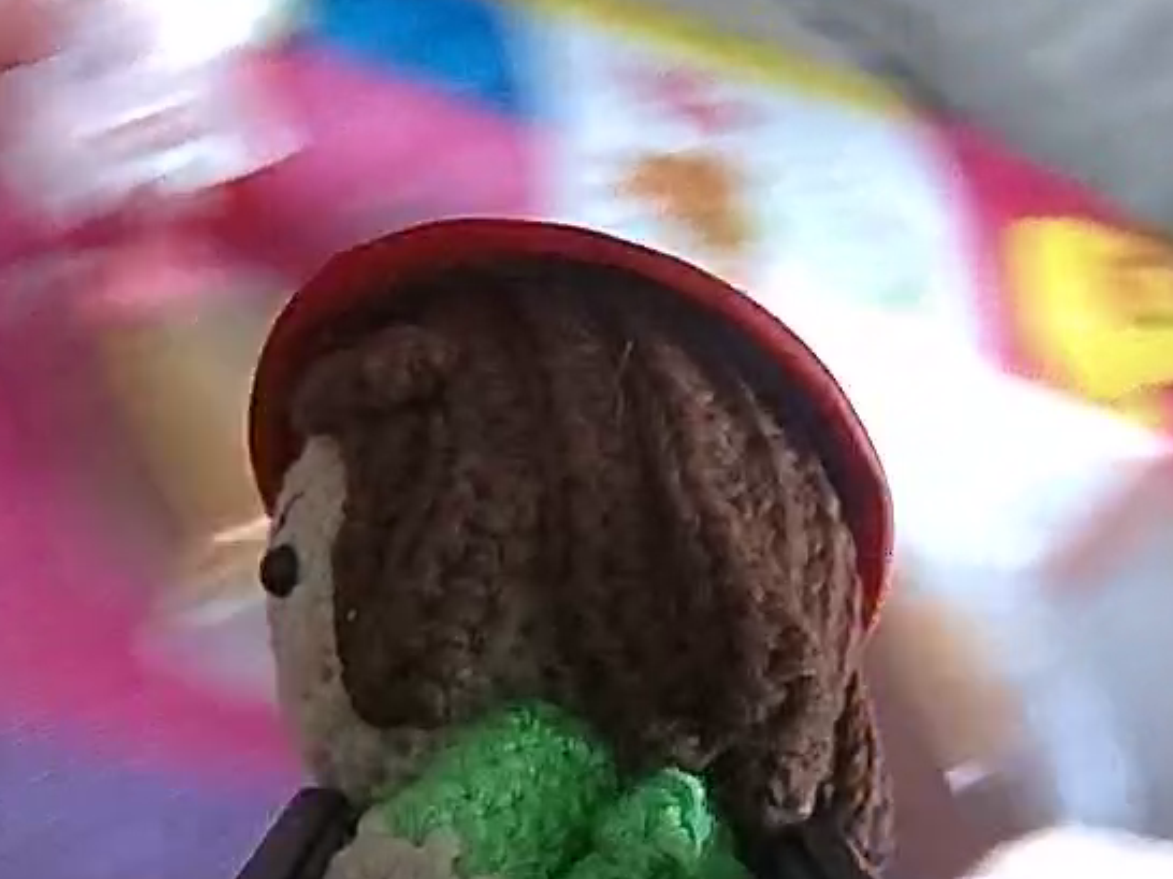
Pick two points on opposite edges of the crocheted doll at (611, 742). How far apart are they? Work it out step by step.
Physical size ≈ 4.8 cm
Opposite edges: (299, 742), (875, 742)
Size in pixels = 875 - 299 = 576 px
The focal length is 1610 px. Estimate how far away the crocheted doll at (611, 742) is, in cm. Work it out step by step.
Depth = focal length · physical size / size in pixels = 1610 · 4.8 / 576 = 13.4 cm
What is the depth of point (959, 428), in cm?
46.4
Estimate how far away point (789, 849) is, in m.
0.122
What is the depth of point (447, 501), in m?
0.134
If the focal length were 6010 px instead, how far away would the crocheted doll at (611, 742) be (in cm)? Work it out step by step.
Depth = focal length · physical size / size in pixels = 6010 · 4.8 / 576 = 50.1 cm
